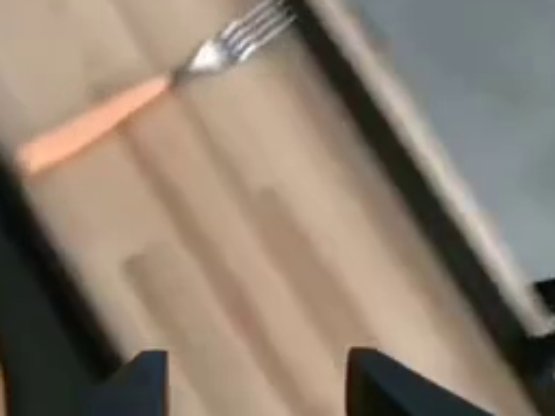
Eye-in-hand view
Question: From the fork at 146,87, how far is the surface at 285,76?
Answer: 3.8 inches

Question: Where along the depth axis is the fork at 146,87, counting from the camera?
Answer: 18.4 inches

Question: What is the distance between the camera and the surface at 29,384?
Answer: 16.1 inches

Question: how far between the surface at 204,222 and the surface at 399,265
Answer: 5.2 inches

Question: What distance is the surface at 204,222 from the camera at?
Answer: 18.1 inches

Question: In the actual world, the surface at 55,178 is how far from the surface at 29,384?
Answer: 5.2 inches

